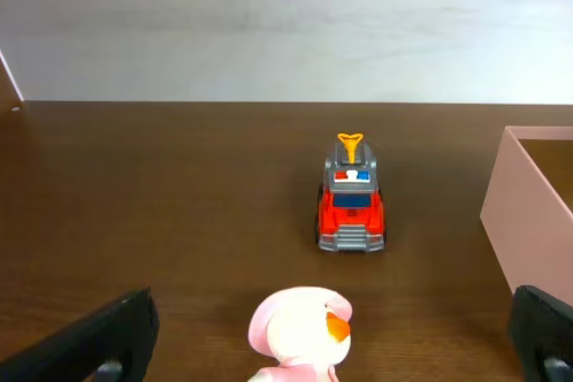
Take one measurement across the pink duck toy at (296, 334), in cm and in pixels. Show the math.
Real size ≈ 6.7 cm
Endpoints: (249, 334), (349, 334)
Apparent size = 349 - 249 = 100 px
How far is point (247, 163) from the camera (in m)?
0.470
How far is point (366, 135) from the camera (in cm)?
53.2
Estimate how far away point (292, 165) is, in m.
0.467
